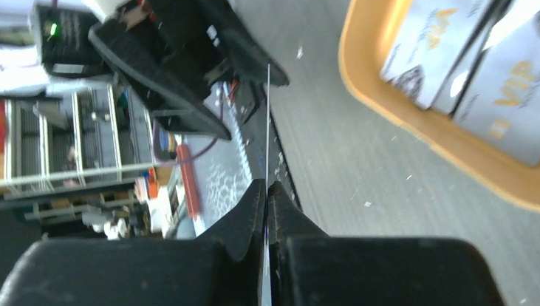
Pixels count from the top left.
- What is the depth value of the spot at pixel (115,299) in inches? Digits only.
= 1.2
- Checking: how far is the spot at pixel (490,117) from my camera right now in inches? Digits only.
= 7.4
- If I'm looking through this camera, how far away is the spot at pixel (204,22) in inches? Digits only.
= 10.7
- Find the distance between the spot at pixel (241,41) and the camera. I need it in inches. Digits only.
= 10.0
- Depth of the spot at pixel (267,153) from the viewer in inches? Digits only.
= 18.5
